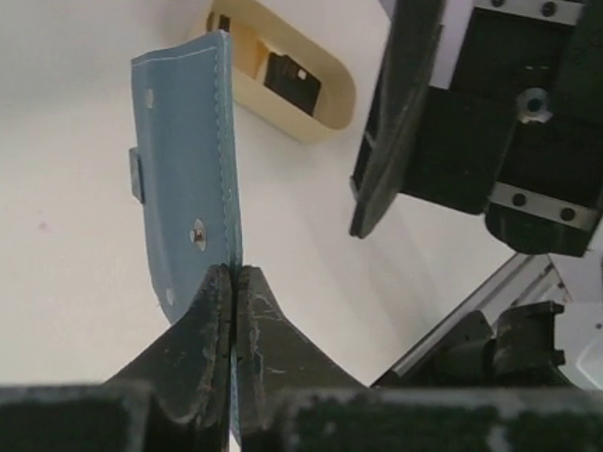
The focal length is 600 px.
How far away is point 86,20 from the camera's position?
20.40 inches

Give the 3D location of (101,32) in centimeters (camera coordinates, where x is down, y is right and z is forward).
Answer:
(-17.6, -18.2, 52.5)

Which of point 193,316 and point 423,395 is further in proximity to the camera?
point 193,316

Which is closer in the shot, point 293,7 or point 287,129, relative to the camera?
point 287,129

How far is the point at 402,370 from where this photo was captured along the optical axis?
624 millimetres

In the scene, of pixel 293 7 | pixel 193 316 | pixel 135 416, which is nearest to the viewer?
pixel 135 416

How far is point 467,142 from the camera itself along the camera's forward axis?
0.873 ft

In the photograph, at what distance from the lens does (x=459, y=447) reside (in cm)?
3.4

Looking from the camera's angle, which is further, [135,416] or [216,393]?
[216,393]

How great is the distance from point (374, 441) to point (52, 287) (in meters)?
0.44

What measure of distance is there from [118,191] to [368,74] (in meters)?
0.40

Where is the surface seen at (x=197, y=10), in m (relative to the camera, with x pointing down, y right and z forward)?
(-0.224, -0.108, 0.610)

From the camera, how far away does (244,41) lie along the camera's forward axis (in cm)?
62.2

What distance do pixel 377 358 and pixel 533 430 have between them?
596 millimetres

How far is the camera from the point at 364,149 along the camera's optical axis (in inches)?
10.57

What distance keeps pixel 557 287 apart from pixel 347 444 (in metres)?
0.92

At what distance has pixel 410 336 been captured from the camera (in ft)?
2.15

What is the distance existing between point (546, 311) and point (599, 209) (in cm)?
32.1

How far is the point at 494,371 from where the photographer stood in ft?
1.88

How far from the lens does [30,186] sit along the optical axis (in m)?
0.44

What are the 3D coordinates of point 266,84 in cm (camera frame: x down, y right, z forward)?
(-14.9, -3.8, 62.7)

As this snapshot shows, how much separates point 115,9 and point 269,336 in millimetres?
526

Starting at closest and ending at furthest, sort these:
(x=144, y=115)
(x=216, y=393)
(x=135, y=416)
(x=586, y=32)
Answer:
(x=135, y=416)
(x=216, y=393)
(x=144, y=115)
(x=586, y=32)
